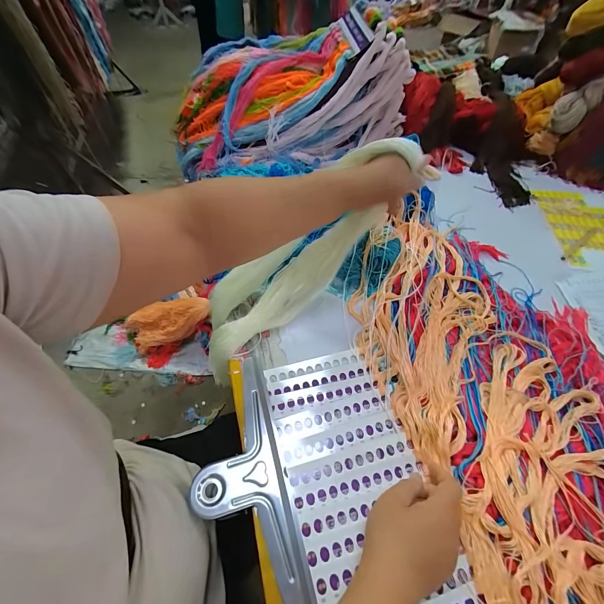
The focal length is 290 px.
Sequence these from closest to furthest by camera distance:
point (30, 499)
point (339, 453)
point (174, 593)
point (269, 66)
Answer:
point (30, 499)
point (174, 593)
point (339, 453)
point (269, 66)

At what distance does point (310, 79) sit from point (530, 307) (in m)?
0.698

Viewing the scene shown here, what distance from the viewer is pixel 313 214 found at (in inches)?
13.68

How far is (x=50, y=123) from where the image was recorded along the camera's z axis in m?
1.179

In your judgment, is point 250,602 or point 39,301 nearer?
point 39,301

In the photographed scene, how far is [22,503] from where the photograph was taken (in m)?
0.164

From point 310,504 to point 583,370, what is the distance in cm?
40.7

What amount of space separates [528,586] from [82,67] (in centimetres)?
207.7

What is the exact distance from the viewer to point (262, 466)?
0.342 m

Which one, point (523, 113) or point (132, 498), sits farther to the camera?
point (523, 113)

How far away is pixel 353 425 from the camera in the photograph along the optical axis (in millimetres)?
374

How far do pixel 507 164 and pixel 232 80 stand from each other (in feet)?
2.299

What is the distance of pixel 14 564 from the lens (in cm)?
15.5

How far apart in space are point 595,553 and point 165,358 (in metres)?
1.117

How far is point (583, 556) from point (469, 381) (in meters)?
0.185

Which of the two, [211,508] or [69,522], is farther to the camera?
[211,508]

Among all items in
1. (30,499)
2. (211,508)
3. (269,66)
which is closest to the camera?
(30,499)

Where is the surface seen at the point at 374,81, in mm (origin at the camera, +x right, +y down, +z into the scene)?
(168, -513, 673)

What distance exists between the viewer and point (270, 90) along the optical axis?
68.5 cm

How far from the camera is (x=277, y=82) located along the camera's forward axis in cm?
68.0

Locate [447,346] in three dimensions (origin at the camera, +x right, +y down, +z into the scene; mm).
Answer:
(216, 67, 428)

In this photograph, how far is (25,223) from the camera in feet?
0.609

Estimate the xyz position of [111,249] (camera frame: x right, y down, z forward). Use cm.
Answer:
(-14.2, -3.9, 21.4)
